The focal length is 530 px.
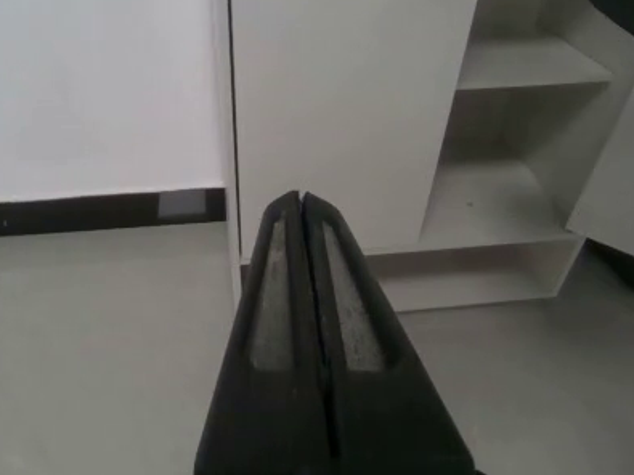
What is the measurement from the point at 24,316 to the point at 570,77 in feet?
2.619

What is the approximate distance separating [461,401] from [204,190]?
1.643 ft

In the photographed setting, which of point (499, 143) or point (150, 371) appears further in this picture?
point (499, 143)

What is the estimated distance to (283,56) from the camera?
1.633 feet

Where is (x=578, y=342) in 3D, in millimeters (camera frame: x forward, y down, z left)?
(813, 155, -381)

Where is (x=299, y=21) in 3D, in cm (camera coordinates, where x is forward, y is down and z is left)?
(47.9, -19.9, 1.7)

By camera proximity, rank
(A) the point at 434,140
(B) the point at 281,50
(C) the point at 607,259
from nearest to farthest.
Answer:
(B) the point at 281,50 → (A) the point at 434,140 → (C) the point at 607,259

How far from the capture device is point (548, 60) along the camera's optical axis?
2.306 ft

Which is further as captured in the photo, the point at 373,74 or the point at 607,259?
the point at 607,259

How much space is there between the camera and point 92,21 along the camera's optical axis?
667mm

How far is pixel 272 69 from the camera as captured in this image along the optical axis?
0.503 meters

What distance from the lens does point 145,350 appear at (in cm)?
70.9

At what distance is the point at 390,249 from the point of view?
2.316 ft

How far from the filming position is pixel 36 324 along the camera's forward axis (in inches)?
28.18

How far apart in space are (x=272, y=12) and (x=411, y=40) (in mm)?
142

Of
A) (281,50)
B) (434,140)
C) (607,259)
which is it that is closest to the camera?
(281,50)

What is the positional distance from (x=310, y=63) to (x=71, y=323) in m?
0.506

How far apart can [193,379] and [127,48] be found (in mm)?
463

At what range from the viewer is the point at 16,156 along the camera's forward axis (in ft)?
2.477

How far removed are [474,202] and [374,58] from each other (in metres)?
0.342

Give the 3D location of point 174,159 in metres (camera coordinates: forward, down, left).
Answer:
(0.819, -0.125, 0.231)

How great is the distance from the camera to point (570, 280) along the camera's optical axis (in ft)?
2.930
